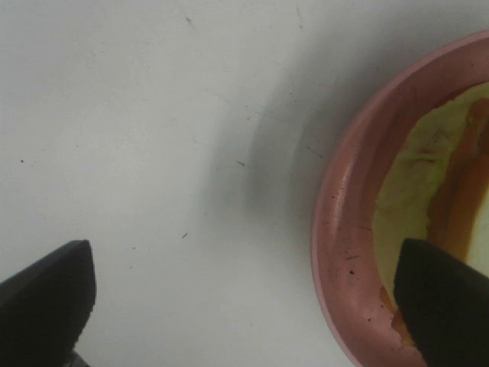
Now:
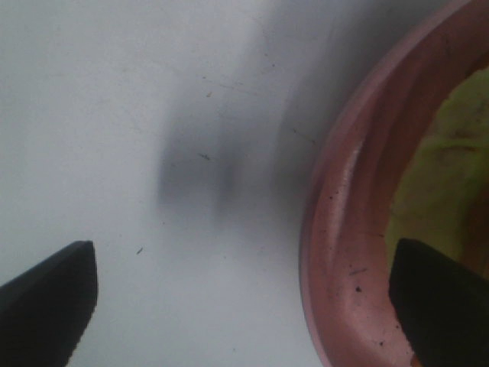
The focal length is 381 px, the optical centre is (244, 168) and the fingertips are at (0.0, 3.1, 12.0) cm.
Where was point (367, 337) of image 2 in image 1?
[359, 314]
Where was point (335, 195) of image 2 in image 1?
[336, 196]
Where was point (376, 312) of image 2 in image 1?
[365, 292]
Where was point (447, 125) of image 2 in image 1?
[414, 144]
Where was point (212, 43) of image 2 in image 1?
[253, 83]
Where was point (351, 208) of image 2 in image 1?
[347, 206]
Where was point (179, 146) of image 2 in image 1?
[223, 154]
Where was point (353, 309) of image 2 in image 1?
[348, 288]
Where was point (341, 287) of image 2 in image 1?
[339, 270]
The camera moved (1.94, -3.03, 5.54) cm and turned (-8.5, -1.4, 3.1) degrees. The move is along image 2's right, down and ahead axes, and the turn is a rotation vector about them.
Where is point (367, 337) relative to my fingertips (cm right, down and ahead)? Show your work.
Same point in image 1: (359, 314)
Lens distortion: small
With the camera's turn undone = (359, 314) rotated by (8.5, 1.4, -3.1) degrees = (370, 247)
Parallax in y = 247 − 337 = -90 px
Pixels from centre = 247 − 168 = 79 px
Depth = (focal length × move down − pixels from centre × move ahead) / parallax = (381 × (-3.03) − 79 × 5.54) / (-90) = (-1154.43 − 437.66) / (-90) = -1592.09 / (-90) = 17.7 cm
Right of the camera = (x − centre x) × depth / focal length = (367 − 244) × 17.7 / 381 = 5.7 cm
Down from the camera = (y − centre y) × depth / focal length = (337 − 168) × 17.7 / 381 = 7.9 cm
Offset = (right, down, depth) − fingertips = (5.7, 7.9, 17.7) − (0.0, 3.1, 12.0) = (5.7, 4.8, 5.7) cm
Between the fingers? no
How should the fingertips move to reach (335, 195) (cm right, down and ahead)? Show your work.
Same point in image 1: (336, 196)
Lens distortion: small
With the camera's turn undone = (336, 196) rotated by (8.5, 1.4, -3.1) degrees = (346, 134)
Parallax in y = 134 − 195 = -61 px
Pixels from centre = 134 − 168 = -34 px
Depth = (focal length × move down − pixels from centre × move ahead) / parallax = (381 × (-3.03) − (-34) × 5.54) / (-61) = (-1154.43 − (-188.36)) / (-61) = -966.07 / (-61) = 15.8 cm
Right of the camera = (x − centre x) × depth / focal length = (335 − 244) × 15.8 / 381 = 3.8 cm
Down from the camera = (y − centre y) × depth / focal length = (195 − 168) × 15.8 / 381 = 1.1 cm
Offset = (right, down, depth) − fingertips = (3.8, 1.1, 15.8) − (0.0, 3.1, 12.0) = (3.8, -2.0, 3.8) cm
Between the fingers? no
